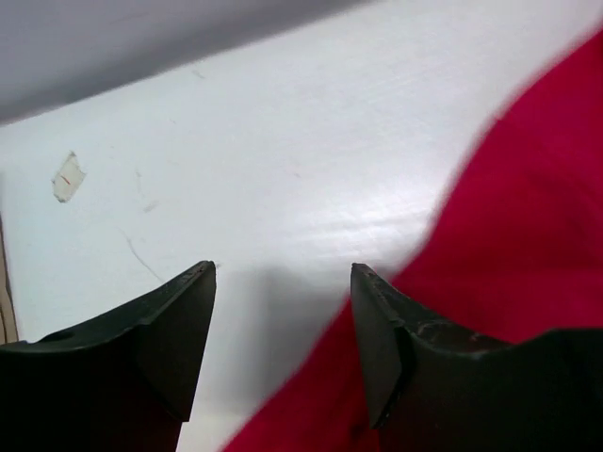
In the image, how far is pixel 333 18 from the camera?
0.191 metres

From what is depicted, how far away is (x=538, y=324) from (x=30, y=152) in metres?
0.307

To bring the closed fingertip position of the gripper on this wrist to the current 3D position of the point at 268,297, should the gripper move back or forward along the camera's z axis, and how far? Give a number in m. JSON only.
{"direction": "forward", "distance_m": 0.036}

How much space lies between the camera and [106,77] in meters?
0.221

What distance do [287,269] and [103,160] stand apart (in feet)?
0.452

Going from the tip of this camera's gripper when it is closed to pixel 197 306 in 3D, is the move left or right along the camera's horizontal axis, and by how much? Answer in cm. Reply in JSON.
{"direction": "left", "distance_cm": 2.7}

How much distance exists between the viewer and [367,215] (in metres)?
0.175

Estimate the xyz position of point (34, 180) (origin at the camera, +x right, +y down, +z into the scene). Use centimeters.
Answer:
(-17.3, -3.3, 24.4)

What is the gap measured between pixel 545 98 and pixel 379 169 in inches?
2.81

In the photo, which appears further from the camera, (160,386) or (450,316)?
(450,316)

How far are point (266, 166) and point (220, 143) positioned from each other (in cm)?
3.1

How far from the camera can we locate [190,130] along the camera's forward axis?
20.9cm

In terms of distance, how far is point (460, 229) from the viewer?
15.8 cm

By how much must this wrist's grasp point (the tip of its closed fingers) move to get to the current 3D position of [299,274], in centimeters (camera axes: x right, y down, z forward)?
(0.8, 0.5, 3.3)

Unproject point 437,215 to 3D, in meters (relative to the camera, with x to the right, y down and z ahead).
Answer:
(0.063, -0.006, 0.163)

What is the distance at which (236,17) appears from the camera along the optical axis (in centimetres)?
18.7

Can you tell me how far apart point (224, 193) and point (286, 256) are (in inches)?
1.93

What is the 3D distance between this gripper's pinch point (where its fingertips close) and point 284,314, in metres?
0.042

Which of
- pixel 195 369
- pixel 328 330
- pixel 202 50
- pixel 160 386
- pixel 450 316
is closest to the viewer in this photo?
pixel 160 386

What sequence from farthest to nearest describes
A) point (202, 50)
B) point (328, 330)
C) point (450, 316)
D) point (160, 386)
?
point (202, 50) → point (328, 330) → point (450, 316) → point (160, 386)

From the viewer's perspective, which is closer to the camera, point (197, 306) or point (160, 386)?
point (160, 386)

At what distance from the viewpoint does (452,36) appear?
17.1 centimetres

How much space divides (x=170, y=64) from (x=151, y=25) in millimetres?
31

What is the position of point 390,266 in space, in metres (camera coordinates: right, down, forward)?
(0.044, 0.017, 0.170)

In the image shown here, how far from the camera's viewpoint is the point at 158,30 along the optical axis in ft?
0.621

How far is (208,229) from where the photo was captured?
7.88 inches

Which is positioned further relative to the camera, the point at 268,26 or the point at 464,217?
the point at 268,26
